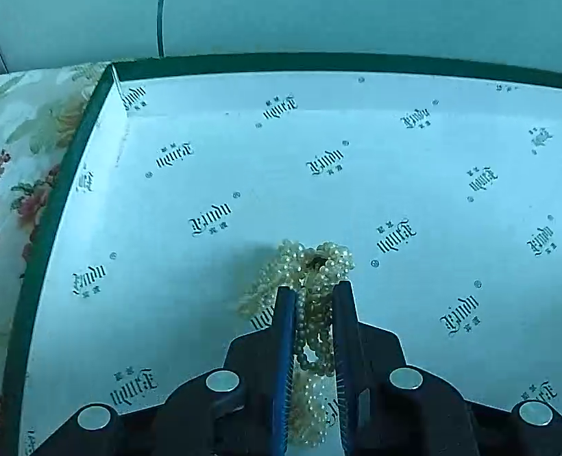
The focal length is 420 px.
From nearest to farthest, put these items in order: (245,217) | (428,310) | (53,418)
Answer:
(53,418) < (428,310) < (245,217)

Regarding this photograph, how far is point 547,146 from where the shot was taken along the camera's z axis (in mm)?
202

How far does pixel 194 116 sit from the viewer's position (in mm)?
210

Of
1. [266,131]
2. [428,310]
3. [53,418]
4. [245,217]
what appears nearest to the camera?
[53,418]

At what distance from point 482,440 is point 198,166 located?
0.166m

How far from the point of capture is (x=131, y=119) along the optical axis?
8.32 inches

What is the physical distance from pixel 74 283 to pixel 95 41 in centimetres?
21.1

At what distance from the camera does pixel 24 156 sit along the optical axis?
0.202m

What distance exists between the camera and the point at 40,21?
25.6 cm

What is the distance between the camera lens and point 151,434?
2.69 inches

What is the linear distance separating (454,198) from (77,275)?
0.169 meters

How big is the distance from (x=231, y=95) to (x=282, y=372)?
0.157 m

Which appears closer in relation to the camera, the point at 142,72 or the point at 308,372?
the point at 308,372

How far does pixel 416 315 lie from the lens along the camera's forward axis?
6.04 inches

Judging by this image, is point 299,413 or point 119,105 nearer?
point 299,413

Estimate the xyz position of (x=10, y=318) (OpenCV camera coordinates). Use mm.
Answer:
(-117, 41, 152)

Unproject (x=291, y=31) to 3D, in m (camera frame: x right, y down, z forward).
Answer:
(0.006, -0.138, 0.273)

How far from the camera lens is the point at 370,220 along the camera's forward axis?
0.178m

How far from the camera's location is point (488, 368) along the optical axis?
0.460 ft

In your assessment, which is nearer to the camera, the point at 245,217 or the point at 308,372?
the point at 308,372

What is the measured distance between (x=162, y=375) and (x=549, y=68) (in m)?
0.355

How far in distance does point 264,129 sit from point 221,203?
49 millimetres

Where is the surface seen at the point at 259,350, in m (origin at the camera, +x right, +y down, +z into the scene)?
(-0.005, 0.027, 0.089)
